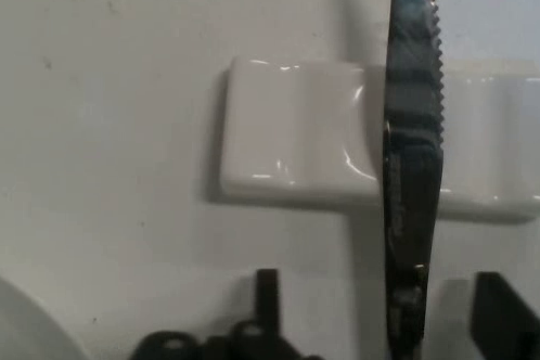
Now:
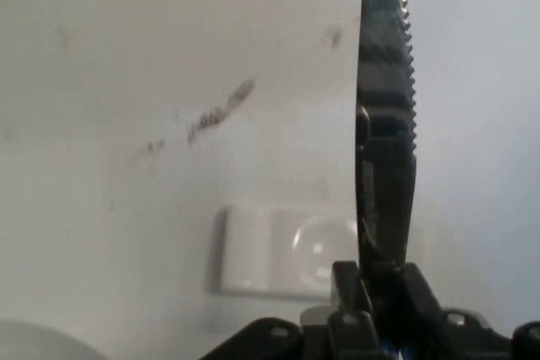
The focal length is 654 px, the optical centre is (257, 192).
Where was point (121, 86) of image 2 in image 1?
out of view
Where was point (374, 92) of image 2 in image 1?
moved
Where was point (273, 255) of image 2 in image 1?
[305, 133]
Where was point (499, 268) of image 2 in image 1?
out of view
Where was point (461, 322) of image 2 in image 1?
on the gripper
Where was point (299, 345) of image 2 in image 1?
on the gripper
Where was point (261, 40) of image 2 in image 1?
out of view
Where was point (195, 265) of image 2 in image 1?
[182, 156]
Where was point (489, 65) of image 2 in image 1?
out of view
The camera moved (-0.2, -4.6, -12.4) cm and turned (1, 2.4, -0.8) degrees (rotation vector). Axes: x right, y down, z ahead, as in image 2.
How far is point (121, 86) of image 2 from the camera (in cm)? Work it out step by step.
In image 1: out of view, so can't triangulate
Depth ≈ 34.4 cm
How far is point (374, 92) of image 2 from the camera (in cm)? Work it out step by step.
In image 1: it moved, so can't triangulate
Depth ≈ 16.3 cm
